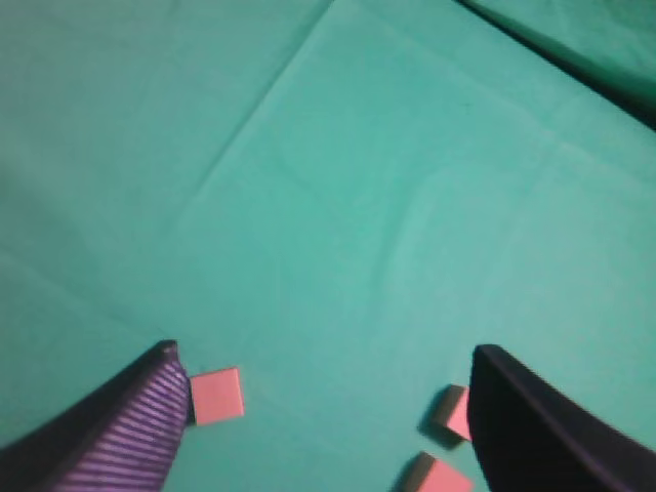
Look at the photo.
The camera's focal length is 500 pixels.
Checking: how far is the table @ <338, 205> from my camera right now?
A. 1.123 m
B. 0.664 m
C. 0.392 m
C.
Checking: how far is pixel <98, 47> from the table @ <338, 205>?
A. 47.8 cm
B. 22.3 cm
B.
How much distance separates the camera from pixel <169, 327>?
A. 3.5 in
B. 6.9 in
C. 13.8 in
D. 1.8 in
C.
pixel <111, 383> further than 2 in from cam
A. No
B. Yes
B.
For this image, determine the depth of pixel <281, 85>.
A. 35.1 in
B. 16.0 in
B.
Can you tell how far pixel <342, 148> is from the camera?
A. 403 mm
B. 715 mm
A.
